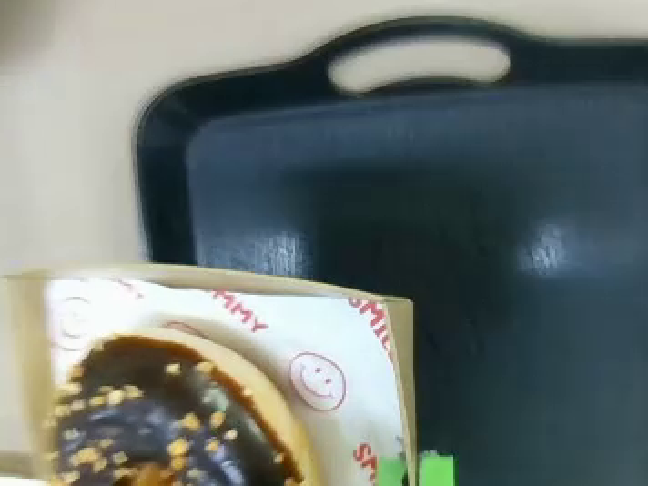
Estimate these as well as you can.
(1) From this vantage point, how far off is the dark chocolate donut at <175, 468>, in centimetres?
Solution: Estimated at 15.2 cm.
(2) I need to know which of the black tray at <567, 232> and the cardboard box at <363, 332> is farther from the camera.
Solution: the black tray
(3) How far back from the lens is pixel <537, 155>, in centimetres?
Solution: Close to 30.4 cm.
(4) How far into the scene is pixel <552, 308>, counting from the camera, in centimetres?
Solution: 30.9 cm or so.
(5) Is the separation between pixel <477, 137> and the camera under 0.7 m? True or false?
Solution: true
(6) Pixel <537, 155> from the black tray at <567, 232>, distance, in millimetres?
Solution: Estimated: 40 mm.
